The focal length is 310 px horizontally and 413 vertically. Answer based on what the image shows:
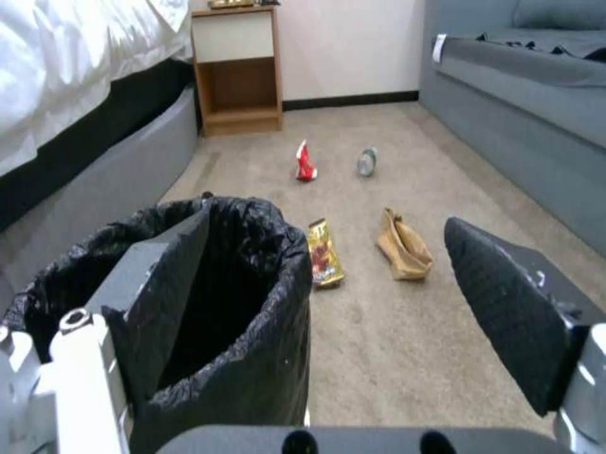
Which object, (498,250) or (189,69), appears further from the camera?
(189,69)

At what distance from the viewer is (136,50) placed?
96.7cm

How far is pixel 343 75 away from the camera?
71.82 inches

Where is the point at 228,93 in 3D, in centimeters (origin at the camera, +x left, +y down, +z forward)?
(41.6, -56.9, 175.2)

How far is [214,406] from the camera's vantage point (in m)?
0.212

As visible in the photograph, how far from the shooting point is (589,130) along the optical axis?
2.345 ft

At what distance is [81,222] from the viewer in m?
0.777

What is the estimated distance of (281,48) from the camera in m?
1.764

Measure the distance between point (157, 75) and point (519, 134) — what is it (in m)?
1.288

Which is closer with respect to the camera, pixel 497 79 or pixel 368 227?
pixel 368 227

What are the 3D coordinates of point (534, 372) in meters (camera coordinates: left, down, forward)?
(-0.070, 0.033, 0.091)

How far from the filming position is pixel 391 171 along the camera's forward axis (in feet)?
3.822

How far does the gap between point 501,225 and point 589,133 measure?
245mm

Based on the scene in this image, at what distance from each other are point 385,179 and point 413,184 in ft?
0.322

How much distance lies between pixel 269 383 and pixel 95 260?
0.811 feet

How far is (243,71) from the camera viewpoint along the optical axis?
171.6 centimetres

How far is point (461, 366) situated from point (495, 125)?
816 mm

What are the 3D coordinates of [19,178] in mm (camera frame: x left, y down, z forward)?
(537, -68, 582)

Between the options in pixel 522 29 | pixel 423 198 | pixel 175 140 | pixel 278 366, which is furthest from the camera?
pixel 522 29

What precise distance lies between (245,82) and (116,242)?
1.501 m

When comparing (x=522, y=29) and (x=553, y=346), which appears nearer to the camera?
(x=553, y=346)

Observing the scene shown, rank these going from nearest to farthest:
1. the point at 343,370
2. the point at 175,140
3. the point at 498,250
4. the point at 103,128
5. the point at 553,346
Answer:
the point at 553,346 → the point at 498,250 → the point at 343,370 → the point at 103,128 → the point at 175,140

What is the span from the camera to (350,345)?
59.5 cm
